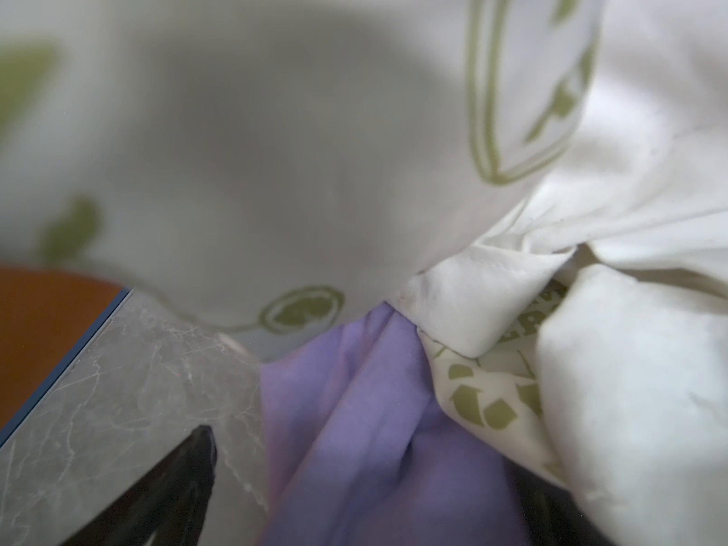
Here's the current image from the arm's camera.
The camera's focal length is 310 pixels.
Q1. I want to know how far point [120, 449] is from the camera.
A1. 17.1 cm

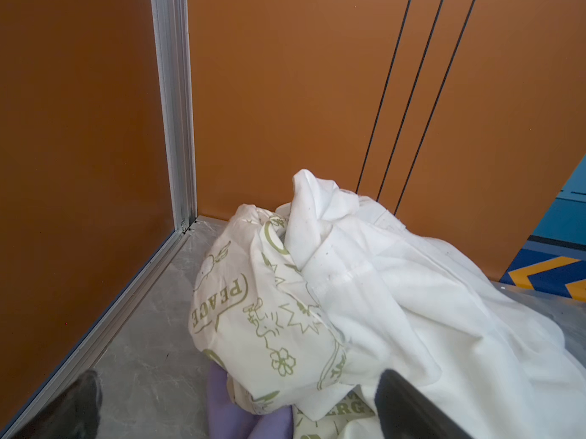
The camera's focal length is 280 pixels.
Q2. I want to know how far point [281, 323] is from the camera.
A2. 17.0 cm

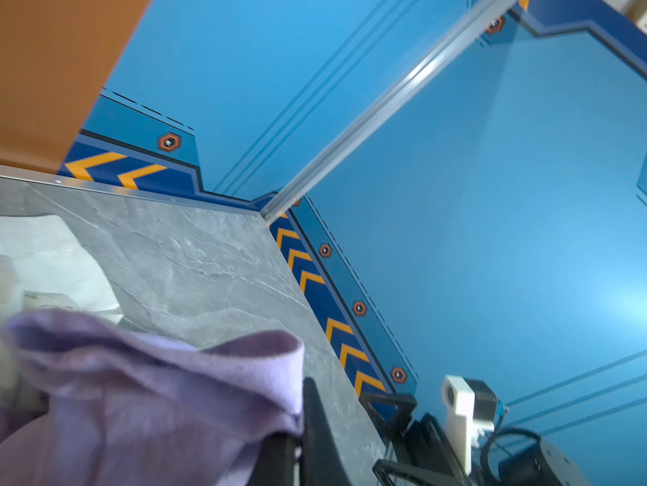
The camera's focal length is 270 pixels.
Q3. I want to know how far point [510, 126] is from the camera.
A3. 70.7 cm

